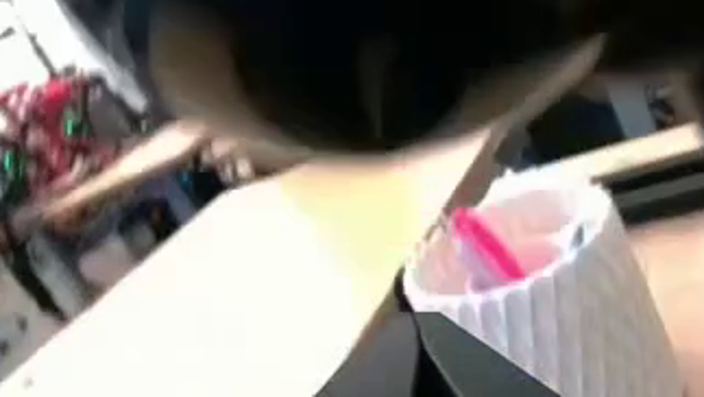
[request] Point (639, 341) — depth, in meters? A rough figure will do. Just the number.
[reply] 0.3
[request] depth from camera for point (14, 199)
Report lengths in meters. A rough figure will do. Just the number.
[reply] 3.2
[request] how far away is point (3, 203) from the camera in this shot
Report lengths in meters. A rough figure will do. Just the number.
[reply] 3.2
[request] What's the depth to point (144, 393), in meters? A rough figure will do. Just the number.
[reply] 0.8
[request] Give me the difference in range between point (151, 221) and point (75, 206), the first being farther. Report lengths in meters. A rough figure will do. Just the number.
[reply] 0.6
